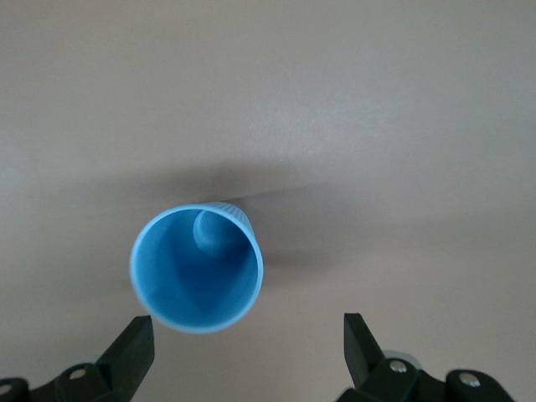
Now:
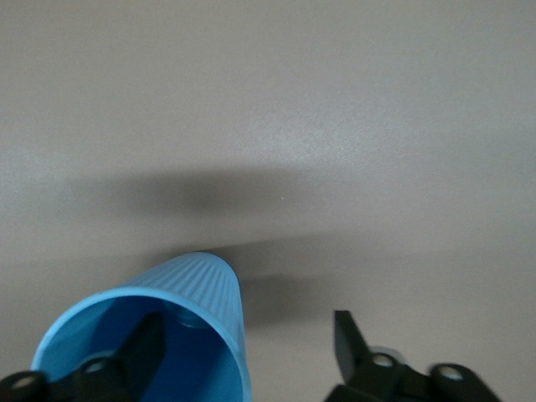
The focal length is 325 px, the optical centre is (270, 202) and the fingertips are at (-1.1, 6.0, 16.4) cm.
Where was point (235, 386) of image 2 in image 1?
[253, 274]
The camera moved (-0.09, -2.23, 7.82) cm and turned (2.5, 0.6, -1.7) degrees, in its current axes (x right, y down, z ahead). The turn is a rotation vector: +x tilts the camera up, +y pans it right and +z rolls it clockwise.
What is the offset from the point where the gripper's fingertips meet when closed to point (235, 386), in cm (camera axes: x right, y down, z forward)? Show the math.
Match in image 1: (253, 274)
Lens distortion: small
With the camera's turn undone = (253, 274) rotated by (-2.5, -0.6, 1.7) degrees = (247, 288)
Disparity in y = 288 − 386 = -98 px
Pixels from centre = 288 − 202 = 86 px
Depth = (focal length × move down − pixels from centre × move ahead) ÷ disparity = (325 × (-2.23) − 86 × 7.82) ÷ (-98) = (-724.75 − 672.52) ÷ (-98) = -1397.27 ÷ (-98) = 14.3 cm
Right of the camera = (x − centre x) × depth ÷ focal length = (235 − 270) × 14.3 ÷ 325 = -1.5 cm
Down from the camera = (y − centre y) × depth ÷ focal length = (386 − 202) × 14.3 ÷ 325 = 8.1 cm
Offset = (right, down, depth) − fingertips = (-1.5, 8.1, 14.3) − (-1.1, 6.0, 16.4) = (-0.4, 2.1, -2.1) cm
If I closed now, would that point be between the fingertips? no
